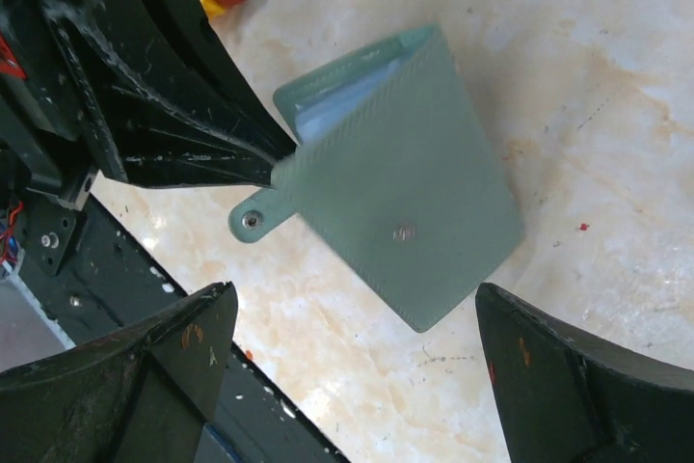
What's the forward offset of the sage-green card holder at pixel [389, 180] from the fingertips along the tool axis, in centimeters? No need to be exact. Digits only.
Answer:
3
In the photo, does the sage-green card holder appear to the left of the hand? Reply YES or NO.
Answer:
NO.
